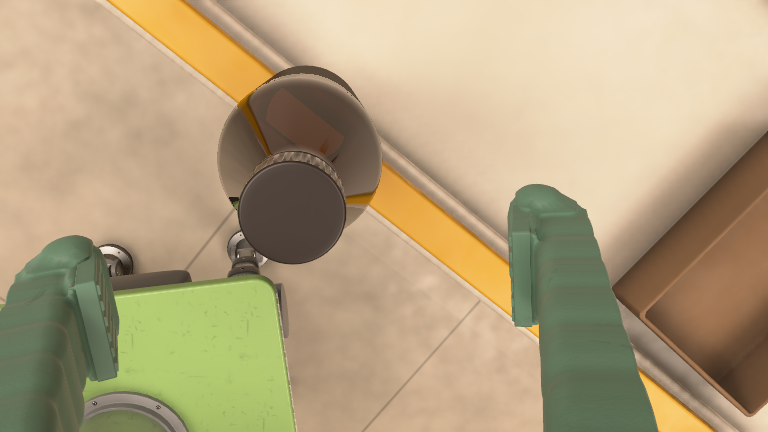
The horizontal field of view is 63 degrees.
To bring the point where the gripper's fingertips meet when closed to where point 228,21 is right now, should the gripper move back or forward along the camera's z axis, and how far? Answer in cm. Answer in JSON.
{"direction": "forward", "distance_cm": 20.2}

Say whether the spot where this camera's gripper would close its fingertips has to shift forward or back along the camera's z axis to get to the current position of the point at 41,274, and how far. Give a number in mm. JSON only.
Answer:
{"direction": "back", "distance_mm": 34}

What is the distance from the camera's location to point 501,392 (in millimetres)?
1616

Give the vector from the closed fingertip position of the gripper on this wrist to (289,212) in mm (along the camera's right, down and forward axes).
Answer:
(-4, -18, -36)

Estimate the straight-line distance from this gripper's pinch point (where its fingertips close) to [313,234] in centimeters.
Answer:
3.5

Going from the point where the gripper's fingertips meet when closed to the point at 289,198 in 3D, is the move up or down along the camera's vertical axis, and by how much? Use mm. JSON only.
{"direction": "up", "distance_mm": 22}

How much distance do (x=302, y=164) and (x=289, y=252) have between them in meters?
0.029

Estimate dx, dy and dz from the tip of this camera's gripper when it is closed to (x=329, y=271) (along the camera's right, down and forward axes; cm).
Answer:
(-10.3, 11.4, 125.2)

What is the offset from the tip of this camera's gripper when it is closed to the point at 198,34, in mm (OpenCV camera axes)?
(-94, -133, 174)

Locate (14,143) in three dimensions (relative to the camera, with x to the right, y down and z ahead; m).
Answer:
(-0.784, -0.154, 1.339)

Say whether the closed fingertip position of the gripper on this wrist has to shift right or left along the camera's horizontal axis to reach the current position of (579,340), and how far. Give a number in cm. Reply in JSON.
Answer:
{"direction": "right", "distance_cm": 6.5}

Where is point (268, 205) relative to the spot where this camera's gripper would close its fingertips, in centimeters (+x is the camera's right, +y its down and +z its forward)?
(-1.0, -2.0, -3.7)

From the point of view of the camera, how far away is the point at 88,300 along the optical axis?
185 mm

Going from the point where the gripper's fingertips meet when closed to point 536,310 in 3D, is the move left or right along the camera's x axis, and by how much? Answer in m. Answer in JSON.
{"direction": "right", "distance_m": 0.073}

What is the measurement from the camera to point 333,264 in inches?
58.27

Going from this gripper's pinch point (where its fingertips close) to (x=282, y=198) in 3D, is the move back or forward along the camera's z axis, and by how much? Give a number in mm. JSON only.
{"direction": "back", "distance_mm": 37}

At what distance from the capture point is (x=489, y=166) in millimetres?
510

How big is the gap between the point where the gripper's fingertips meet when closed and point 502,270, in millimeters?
265

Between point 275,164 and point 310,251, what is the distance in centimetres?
3.0

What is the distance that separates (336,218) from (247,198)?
2.8cm
